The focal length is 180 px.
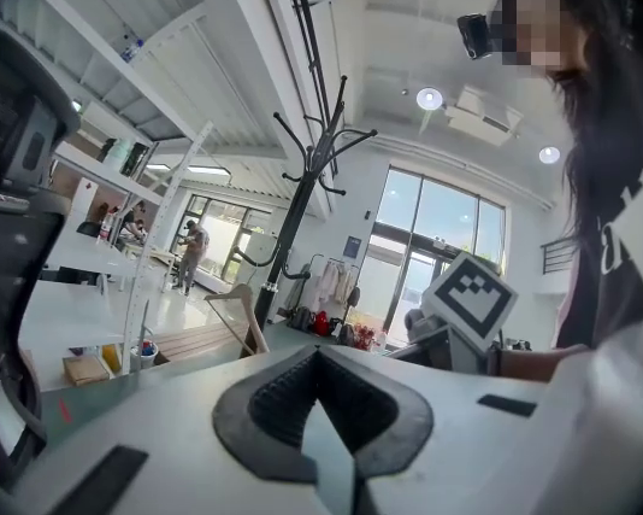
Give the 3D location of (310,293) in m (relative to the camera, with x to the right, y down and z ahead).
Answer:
(-0.237, 0.760, 3.763)

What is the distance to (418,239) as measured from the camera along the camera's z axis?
408.6 cm

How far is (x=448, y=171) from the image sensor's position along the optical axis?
395.9 centimetres

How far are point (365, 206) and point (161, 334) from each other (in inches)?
172.44

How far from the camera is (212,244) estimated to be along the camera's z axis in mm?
4863

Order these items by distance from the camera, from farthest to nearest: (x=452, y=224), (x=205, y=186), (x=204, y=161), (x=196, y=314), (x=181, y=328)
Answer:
(x=205, y=186) → (x=452, y=224) → (x=204, y=161) → (x=196, y=314) → (x=181, y=328)

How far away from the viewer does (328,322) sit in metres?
3.591

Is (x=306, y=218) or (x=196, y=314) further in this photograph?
(x=306, y=218)

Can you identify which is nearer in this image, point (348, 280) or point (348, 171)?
point (348, 280)

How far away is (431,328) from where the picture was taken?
139mm

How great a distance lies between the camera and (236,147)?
268.3cm

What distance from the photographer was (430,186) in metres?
4.259

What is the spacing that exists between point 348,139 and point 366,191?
5.210 ft

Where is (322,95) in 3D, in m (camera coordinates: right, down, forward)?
(0.031, -2.542, 2.292)

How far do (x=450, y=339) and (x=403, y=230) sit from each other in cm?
452.5

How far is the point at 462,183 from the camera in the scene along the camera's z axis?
3954 millimetres

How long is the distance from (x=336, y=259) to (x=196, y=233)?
10.585ft

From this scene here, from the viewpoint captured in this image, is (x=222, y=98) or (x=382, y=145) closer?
(x=222, y=98)

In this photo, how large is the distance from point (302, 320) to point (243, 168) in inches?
130.53

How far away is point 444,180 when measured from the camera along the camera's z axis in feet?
13.609

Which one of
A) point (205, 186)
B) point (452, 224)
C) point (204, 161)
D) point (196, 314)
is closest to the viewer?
point (196, 314)

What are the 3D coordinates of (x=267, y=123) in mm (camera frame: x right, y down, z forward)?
(-686, -1746, 1986)

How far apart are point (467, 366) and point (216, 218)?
6066 millimetres
